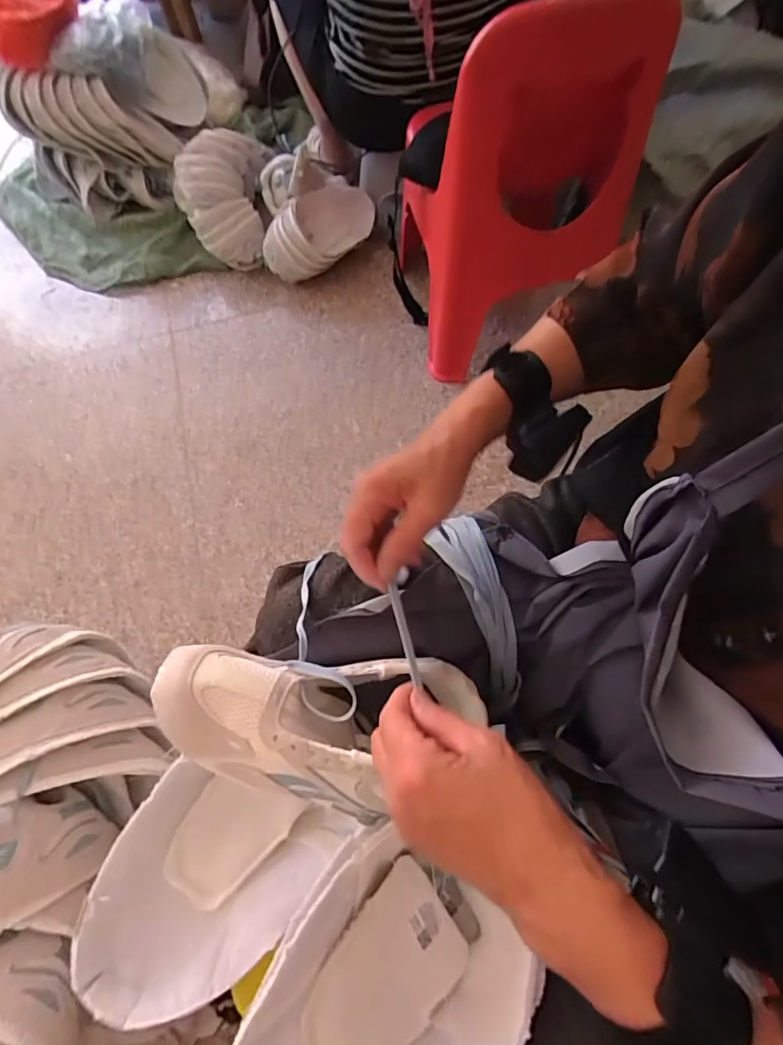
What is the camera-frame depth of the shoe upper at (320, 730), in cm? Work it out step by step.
Opposite edges: (151, 702), (486, 725)
Physical span parallel to the image plane ≈ 24.2 cm
Span in pixels = √((486 − 151)² + (725 − 702)²) = 336 px
Focal length ≈ 500 px
Distance = focal length × physical span ÷ span in pixels = 500 × 24.2 ÷ 336 = 36.0 cm
